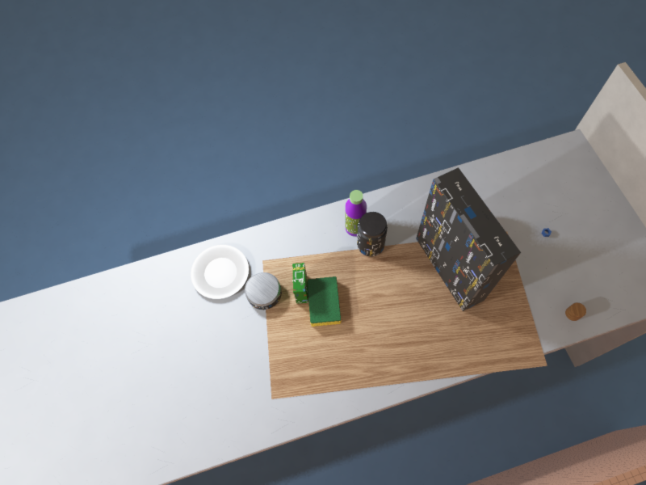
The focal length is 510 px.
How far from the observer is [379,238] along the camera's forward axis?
116.7 centimetres

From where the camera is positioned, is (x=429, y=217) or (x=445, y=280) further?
(x=445, y=280)

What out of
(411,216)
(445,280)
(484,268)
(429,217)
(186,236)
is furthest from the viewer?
(186,236)

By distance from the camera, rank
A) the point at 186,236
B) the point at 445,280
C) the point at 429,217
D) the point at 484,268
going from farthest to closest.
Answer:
the point at 186,236
the point at 445,280
the point at 429,217
the point at 484,268

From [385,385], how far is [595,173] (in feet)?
2.58

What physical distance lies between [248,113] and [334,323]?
57.19 inches

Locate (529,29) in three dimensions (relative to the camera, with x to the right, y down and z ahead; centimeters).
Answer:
(101.3, -104.5, 249.6)

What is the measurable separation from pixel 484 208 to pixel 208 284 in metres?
0.66

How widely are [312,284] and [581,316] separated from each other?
61.2 cm

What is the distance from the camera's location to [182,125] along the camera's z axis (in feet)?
7.65

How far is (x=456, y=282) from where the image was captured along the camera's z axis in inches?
45.03

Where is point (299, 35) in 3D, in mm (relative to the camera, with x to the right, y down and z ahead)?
(-115, -1036, 2542)

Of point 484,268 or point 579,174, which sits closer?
point 484,268

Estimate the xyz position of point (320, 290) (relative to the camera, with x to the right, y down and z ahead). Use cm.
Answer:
(-0.7, 11.3, 119.1)

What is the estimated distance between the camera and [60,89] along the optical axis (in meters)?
2.46

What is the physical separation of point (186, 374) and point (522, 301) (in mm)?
797

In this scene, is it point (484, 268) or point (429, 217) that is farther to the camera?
point (429, 217)

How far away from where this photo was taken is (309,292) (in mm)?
1191

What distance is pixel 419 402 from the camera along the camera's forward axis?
5.818ft

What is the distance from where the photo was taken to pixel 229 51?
251.5 centimetres

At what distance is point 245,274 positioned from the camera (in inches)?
48.69

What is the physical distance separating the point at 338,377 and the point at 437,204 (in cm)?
43.9

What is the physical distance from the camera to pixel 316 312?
3.836 ft
